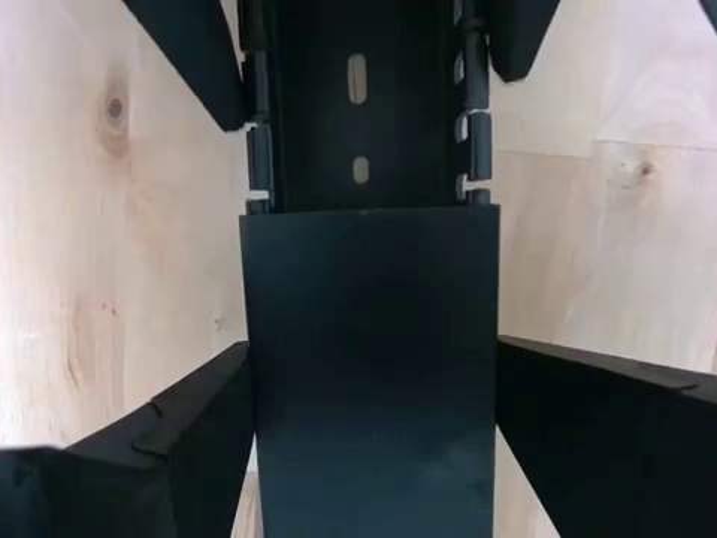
Prompt: Q: distance between pixel (x=507, y=332) and pixel (x=550, y=82) in m? No need to be exact. Number only.
Response: 0.07

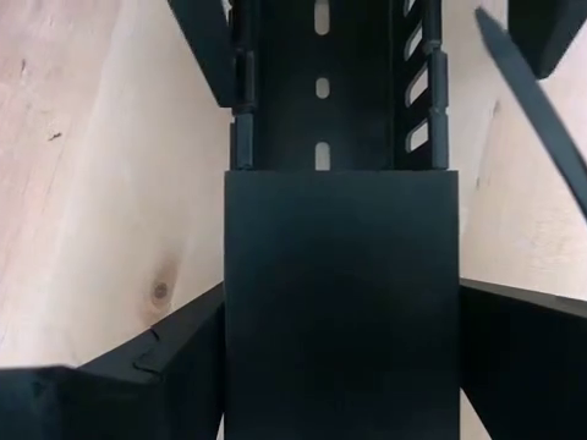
Prompt: Q: distance between pixel (x=440, y=190) and pixel (x=38, y=92) in m? No need to be exact. Number only.
Response: 0.14

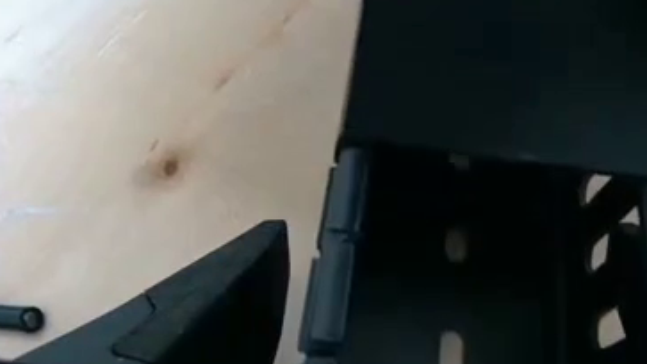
Prompt: Q: distance between pixel (x=414, y=147) and pixel (x=553, y=306) in m? No need to be exact. Number only.
Response: 0.05

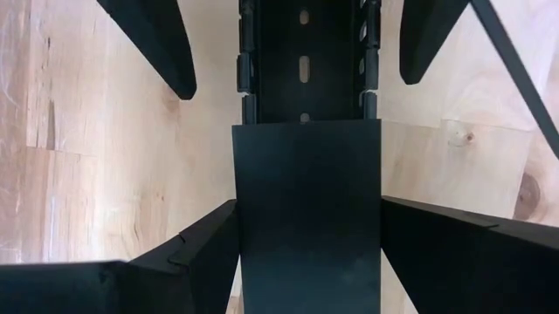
Prompt: Q: distance between pixel (x=117, y=98) and pixel (x=448, y=210) in m? No need to be exact. Number only.
Response: 0.16

